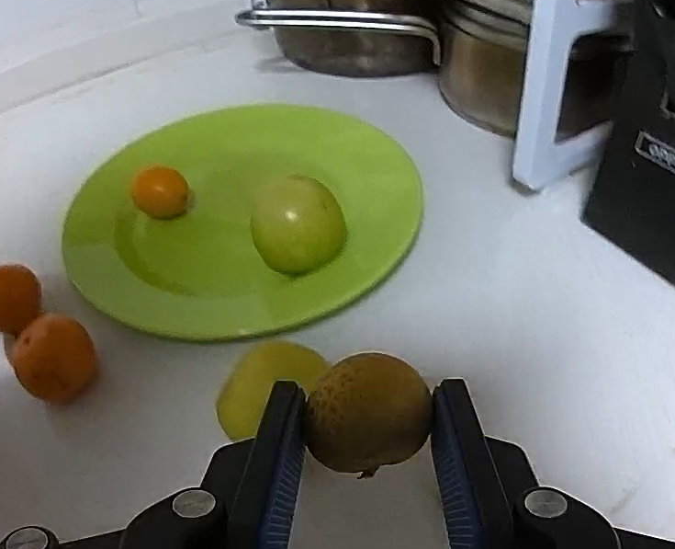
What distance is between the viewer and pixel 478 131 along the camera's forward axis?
1.345 ft

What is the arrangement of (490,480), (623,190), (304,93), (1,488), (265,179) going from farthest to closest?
(304,93) → (265,179) → (623,190) → (1,488) → (490,480)

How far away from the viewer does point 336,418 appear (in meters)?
0.11

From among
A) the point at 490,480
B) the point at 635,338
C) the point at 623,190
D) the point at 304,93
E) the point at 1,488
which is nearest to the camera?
the point at 490,480

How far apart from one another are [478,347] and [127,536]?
220 mm

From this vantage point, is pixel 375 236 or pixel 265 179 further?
pixel 265 179

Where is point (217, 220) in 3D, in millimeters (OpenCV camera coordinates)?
(-73, -32, 339)

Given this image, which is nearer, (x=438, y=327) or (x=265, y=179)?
(x=438, y=327)

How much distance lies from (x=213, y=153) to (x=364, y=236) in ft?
0.48

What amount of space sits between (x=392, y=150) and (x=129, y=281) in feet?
0.60

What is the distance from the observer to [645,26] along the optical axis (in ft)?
0.78

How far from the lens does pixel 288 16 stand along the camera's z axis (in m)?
0.42

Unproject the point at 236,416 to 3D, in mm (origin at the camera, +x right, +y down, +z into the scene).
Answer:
(-38, 53, 204)

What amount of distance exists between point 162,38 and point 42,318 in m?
0.41

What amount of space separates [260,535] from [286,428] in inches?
1.12

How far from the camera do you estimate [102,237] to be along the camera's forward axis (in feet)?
1.04

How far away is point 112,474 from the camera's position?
223 mm

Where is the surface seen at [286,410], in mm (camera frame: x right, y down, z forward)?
(-10, 26, 106)

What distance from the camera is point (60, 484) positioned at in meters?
0.22

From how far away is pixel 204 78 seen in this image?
1.640 ft

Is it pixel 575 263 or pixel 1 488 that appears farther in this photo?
pixel 575 263

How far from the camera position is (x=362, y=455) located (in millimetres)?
110

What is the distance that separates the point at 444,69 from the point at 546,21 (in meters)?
0.17
